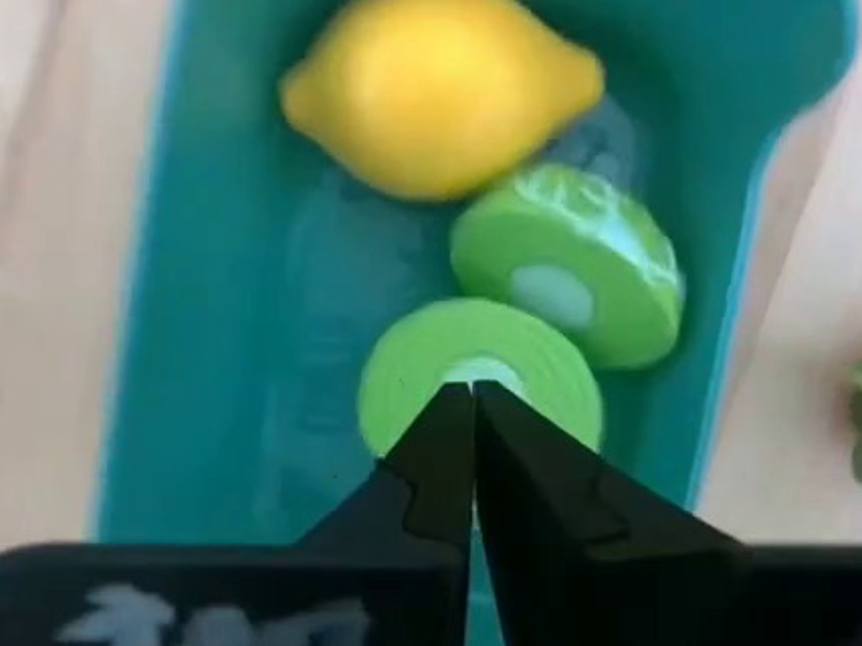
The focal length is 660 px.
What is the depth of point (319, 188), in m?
0.16
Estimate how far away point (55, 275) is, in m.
0.17
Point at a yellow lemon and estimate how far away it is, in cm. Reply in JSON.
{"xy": [437, 81], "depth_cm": 11.7}
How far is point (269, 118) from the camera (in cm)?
14.2
